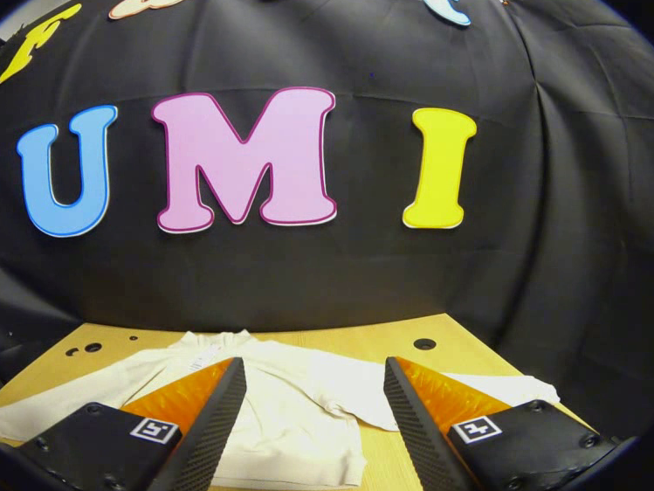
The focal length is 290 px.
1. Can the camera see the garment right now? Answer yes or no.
Yes.
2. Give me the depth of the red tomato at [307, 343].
Not found.
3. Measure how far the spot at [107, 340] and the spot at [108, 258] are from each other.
26.9 cm.
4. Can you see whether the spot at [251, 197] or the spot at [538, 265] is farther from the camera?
The spot at [538, 265].
